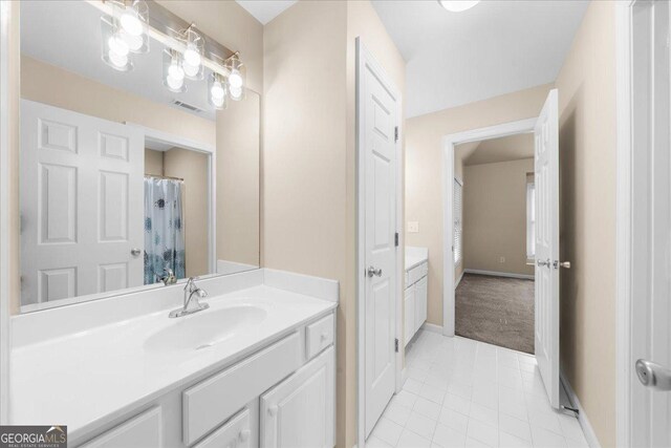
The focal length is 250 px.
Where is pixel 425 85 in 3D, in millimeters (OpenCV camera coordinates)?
(837, -1292, 2377)

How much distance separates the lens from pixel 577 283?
166 cm

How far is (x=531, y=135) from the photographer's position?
396 cm

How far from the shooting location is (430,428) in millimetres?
1507

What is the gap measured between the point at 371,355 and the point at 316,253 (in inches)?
26.8

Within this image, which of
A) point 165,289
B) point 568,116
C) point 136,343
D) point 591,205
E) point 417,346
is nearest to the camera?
point 136,343

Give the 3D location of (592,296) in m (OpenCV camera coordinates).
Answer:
(1.41, 0.40, 1.40)

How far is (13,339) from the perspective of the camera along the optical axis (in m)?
0.80

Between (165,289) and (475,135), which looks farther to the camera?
(475,135)

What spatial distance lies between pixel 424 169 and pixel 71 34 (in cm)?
279

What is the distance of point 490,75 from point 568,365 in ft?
7.75

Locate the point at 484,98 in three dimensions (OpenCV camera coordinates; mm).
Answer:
(1504, -1266, 2562)

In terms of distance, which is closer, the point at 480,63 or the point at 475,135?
the point at 480,63

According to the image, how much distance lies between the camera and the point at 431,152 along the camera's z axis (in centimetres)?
286

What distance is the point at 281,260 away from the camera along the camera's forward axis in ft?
4.94

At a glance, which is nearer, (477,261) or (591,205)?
(591,205)

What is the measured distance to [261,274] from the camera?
157 centimetres

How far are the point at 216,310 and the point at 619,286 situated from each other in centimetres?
166

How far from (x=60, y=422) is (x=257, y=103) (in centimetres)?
156

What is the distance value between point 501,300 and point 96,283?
4.66 m

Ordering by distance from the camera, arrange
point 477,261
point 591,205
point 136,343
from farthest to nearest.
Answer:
point 477,261 → point 591,205 → point 136,343

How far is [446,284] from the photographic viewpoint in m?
2.75

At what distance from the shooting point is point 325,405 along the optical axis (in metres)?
1.19
